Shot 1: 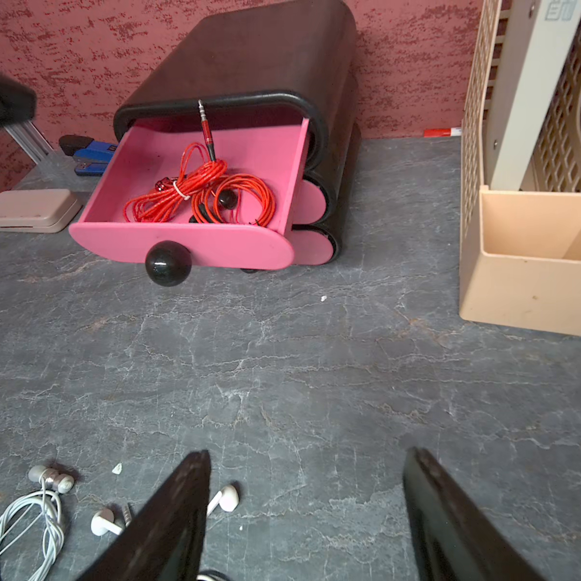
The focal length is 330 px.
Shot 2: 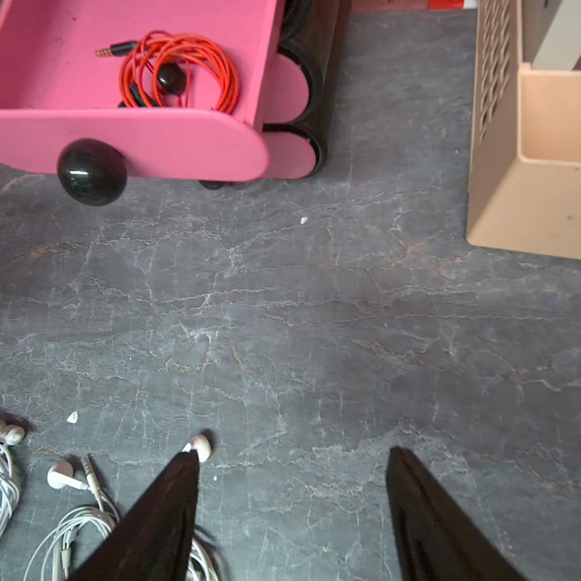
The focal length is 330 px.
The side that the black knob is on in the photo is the left.
